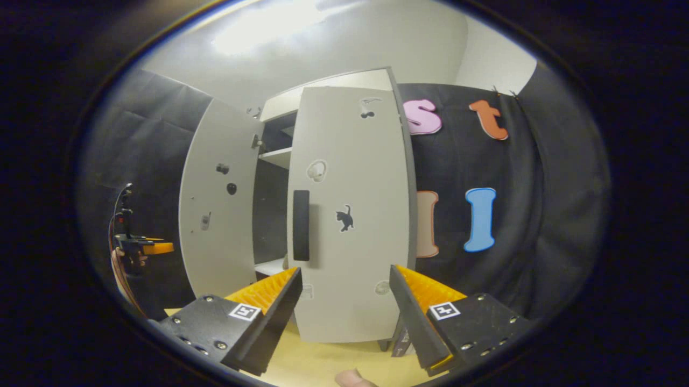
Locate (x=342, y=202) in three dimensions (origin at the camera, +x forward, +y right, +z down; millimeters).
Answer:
(354, -6, 10)

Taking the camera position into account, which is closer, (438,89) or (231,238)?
(231,238)

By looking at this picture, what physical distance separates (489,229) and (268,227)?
93.5cm

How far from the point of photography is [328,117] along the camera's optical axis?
36.4 centimetres

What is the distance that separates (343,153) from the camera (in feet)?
1.188

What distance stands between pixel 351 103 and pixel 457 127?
565mm

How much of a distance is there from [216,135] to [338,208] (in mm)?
436

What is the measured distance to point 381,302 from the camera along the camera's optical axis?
330 millimetres

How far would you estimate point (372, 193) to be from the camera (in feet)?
1.181

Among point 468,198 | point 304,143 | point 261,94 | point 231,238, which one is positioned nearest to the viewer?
point 304,143

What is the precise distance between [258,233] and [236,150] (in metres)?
0.335

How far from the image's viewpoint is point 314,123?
1.182 feet

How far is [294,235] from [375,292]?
0.761 ft

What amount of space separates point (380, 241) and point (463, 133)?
0.689 meters

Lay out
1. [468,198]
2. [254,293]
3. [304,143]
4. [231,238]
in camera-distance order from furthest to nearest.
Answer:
[468,198]
[231,238]
[304,143]
[254,293]

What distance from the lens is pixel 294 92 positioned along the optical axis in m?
0.527

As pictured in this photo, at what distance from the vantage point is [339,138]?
364mm

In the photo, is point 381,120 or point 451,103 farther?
point 451,103

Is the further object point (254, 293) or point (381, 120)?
point (381, 120)

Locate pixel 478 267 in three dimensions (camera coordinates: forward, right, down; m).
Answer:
(0.561, 0.619, 0.370)

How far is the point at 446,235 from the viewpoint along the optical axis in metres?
0.630

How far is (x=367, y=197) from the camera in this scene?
0.359 meters

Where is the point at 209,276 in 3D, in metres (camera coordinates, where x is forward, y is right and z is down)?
(0.321, -0.383, 0.251)
